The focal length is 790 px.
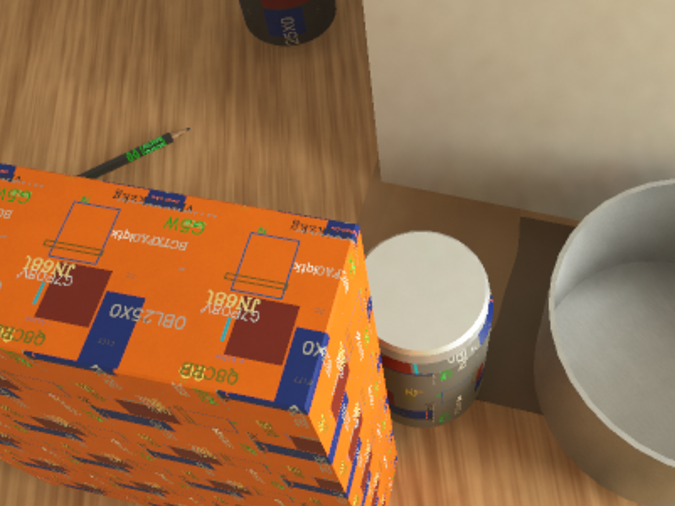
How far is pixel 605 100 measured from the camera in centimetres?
42.8

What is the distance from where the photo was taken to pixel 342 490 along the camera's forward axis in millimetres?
289

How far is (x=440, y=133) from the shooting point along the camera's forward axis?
1.642ft

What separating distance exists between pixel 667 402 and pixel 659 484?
0.272ft

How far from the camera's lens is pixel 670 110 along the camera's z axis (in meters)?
0.419

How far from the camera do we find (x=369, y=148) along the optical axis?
587mm

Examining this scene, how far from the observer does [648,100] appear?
1.370 ft

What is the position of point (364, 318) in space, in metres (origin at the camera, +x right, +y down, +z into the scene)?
(0.009, 0.022, 0.266)

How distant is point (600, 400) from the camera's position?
0.474 metres

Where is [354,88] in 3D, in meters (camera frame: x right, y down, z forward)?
(0.013, -0.127, 0.615)

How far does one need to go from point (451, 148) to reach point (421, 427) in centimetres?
17.8

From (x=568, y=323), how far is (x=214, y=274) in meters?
0.333

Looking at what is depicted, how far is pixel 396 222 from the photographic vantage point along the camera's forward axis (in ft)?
1.817
